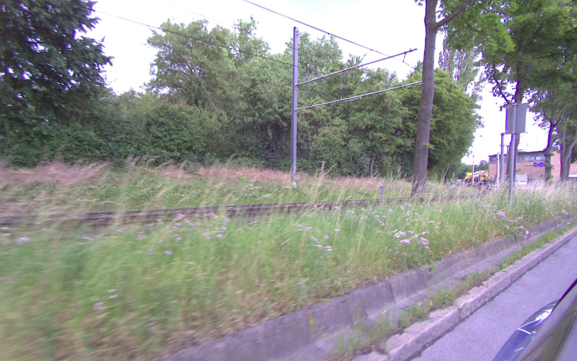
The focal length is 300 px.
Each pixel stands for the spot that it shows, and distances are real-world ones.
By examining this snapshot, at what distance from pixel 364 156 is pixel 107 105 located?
20259 mm

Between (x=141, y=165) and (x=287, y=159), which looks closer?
(x=141, y=165)

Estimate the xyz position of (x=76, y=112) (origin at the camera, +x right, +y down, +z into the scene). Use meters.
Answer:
(-9.92, -3.05, 14.02)

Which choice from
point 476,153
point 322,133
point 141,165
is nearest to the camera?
point 141,165

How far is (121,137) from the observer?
1518 centimetres

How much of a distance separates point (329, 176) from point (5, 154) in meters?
20.0

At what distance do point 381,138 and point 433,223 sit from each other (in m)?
24.5

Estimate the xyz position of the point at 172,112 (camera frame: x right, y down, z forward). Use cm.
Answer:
(-649, -366, 1680)

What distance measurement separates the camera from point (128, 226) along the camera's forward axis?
9295 mm

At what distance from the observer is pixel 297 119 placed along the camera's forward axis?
2238 centimetres

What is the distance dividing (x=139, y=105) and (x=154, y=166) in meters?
3.24

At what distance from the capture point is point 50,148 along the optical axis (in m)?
13.3

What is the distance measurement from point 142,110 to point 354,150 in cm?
1717

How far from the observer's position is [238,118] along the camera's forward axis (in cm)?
2047

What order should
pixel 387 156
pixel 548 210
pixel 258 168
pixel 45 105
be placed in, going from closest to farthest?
1. pixel 548 210
2. pixel 45 105
3. pixel 258 168
4. pixel 387 156

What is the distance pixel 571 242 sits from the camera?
778cm

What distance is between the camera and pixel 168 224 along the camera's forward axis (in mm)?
9627

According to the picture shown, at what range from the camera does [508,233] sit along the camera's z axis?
6291mm

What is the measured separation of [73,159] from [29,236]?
304 inches

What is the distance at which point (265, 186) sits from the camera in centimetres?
1812

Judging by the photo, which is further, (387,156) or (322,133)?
(387,156)

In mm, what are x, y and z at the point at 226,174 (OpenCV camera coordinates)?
(-3771, -352, 18329)

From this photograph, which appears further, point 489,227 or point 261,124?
point 261,124
